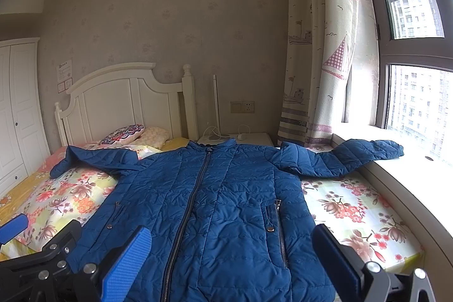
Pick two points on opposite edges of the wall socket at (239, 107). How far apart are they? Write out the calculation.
Actual size ≈ 17.9 cm
Edges: (230, 107), (254, 107)
Apparent size = 254 - 230 = 24 px
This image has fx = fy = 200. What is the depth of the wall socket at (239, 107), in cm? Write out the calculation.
Depth = focal length * actual size / apparent size = 200 * 17.9 / 24 = 149.2 cm
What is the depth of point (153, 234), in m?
0.341
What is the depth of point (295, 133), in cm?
112.6
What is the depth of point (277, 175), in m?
0.514
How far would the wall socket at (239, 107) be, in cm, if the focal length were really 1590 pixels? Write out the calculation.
Depth = focal length * actual size / apparent size = 1590 * 17.9 / 24 = 1185.9 cm
